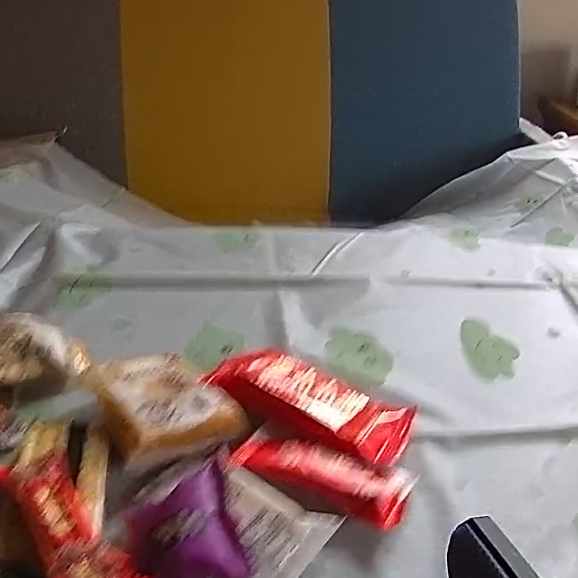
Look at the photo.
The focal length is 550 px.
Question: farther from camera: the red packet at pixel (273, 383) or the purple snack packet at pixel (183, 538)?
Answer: My answer is the red packet.

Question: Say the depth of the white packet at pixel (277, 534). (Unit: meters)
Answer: 0.232 meters, roughly.

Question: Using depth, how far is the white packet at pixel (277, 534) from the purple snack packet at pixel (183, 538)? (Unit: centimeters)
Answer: Just about 4.7 centimeters.

